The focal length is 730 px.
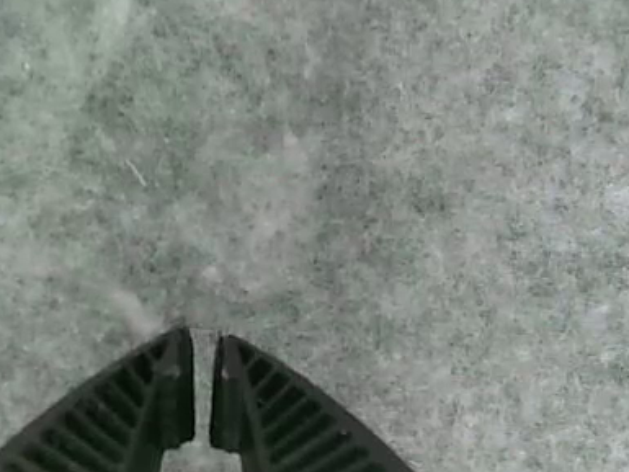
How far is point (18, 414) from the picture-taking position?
0.427ft

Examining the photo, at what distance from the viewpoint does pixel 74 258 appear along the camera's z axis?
13.7 centimetres

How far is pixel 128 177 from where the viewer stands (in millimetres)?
142

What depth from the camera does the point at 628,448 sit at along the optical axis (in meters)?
0.177

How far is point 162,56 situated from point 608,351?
0.122 m

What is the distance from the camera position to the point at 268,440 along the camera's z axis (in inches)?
4.10

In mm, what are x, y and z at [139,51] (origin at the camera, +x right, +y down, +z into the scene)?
(-35, -37, 146)

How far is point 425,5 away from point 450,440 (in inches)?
3.83

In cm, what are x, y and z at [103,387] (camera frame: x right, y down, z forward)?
(-3.2, 2.3, 11.0)

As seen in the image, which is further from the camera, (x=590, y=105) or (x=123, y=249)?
(x=590, y=105)

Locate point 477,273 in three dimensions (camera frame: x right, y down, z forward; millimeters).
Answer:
(36, 8, 168)

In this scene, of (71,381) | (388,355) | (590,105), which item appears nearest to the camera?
(71,381)

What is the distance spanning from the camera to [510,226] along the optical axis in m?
0.173

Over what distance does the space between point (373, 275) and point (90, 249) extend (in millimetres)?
59

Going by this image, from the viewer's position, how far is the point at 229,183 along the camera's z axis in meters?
0.150

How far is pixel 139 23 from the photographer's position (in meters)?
0.147

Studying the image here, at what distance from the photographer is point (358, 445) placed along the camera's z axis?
0.335 ft

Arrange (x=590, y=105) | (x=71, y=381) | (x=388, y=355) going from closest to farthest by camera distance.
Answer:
1. (x=71, y=381)
2. (x=388, y=355)
3. (x=590, y=105)

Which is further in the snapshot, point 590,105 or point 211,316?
point 590,105

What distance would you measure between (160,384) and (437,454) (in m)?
0.073

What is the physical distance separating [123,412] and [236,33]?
0.274ft
